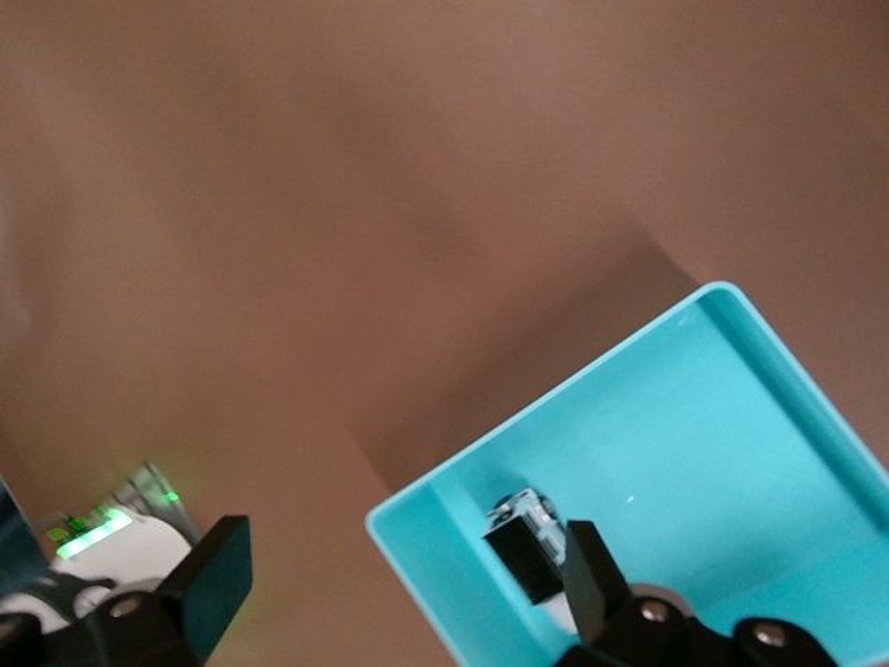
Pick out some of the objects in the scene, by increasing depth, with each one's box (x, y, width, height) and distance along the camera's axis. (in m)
- light blue plastic tray: [368, 283, 521, 384], 0.428 m
- small black metal part: [485, 516, 78, 88], 0.434 m

